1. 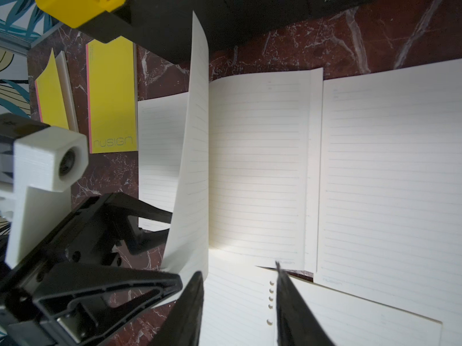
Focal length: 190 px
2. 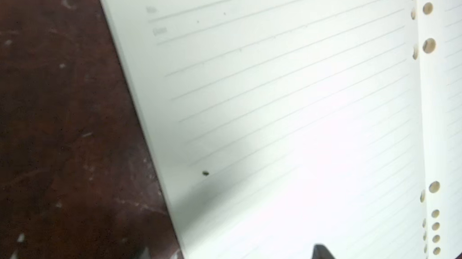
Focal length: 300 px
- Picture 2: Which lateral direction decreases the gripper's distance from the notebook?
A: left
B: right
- B
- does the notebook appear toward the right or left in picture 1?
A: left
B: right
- A
